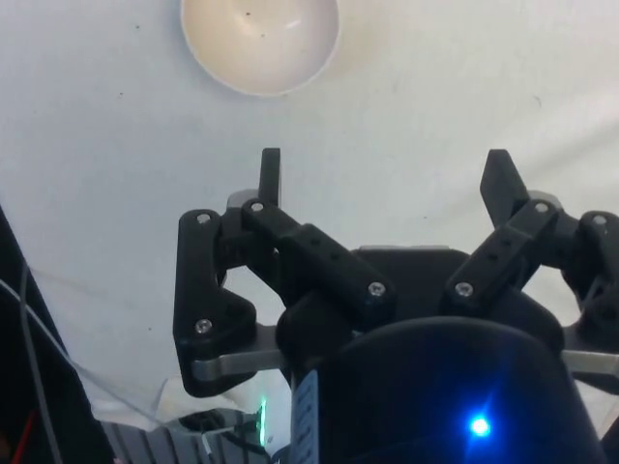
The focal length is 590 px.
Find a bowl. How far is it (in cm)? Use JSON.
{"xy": [263, 47], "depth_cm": 50.0}
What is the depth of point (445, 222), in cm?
64.6
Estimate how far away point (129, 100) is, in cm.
55.0
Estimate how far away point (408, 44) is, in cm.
50.9
